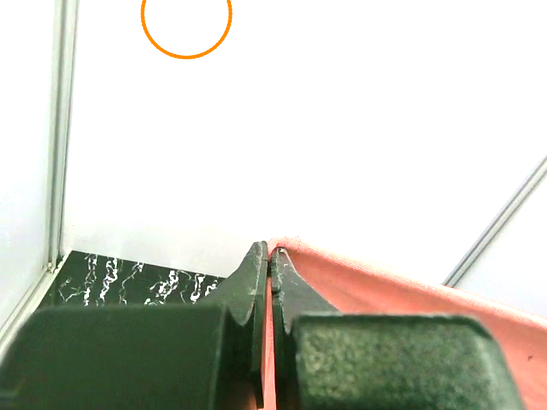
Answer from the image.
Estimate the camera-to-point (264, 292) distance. 0.09 m.
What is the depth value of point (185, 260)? 0.95 m.
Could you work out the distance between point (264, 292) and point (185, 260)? 0.90 m.
